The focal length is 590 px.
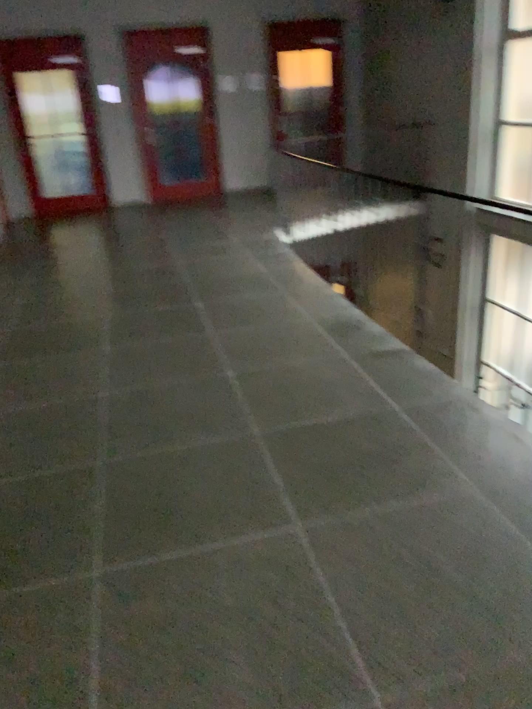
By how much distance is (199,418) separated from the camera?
2838 mm

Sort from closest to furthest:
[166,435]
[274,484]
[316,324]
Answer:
[274,484] → [166,435] → [316,324]

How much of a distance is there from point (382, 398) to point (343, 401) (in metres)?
0.19

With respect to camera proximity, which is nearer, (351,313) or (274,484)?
(274,484)

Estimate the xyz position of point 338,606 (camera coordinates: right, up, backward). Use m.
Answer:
(0.21, -0.76, -1.73)

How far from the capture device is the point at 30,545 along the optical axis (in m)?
2.08

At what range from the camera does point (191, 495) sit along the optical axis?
7.46 ft

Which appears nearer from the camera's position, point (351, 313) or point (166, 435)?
point (166, 435)

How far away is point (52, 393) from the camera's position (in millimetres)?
3215

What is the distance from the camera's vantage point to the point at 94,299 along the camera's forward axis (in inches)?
186

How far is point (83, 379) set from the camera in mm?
3348

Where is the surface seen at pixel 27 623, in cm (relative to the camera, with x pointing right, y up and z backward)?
(-71, -82, -176)

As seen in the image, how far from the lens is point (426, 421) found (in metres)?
2.68

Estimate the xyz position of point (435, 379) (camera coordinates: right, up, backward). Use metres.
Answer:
(0.88, -0.17, -3.06)

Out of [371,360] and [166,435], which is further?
[371,360]

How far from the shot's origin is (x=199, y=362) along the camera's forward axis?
3445 millimetres

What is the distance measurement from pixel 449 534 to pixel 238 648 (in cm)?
80

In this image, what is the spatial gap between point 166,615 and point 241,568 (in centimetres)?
28

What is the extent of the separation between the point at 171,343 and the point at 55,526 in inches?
68.5

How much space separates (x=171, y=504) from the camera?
2.23m

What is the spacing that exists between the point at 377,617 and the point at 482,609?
0.30 m

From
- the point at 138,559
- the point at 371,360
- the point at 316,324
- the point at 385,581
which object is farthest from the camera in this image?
the point at 316,324

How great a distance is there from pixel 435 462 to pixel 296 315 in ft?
6.24
